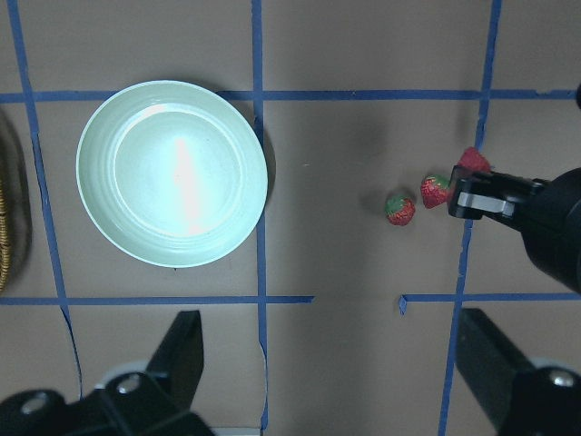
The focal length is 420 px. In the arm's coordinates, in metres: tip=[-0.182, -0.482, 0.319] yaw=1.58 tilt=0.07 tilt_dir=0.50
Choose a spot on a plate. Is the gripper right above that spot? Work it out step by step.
Plate: pixel (172, 182)
Going straight down, the gripper lands at: (304, 174)
Gap right in the image ≈ -0.144 m
Gap up in the image ≈ -0.005 m
Image right, in the arm's axes = (cos(yaw), sin(yaw)) = (cos(1.58), sin(1.58)) = (-0.009, 1.000)
Image up, in the arm's axes = (-sin(yaw), cos(yaw)) = (-1.000, -0.009)
Move = gap right × image right + gap up × image up = -0.144 × (-0.009, 1.000) + (-0.005) × (-1.000, -0.009) = (0.006, -0.144) m
Target = tip + move = (-0.182, -0.482) + (0.006, -0.144) = (-0.176, -0.626) m
Length of the move = √(0.006² + (-0.144)²) = 0.144 m
Lined up (within 0.02 m)? 0.144 ≥ 0.02, so no
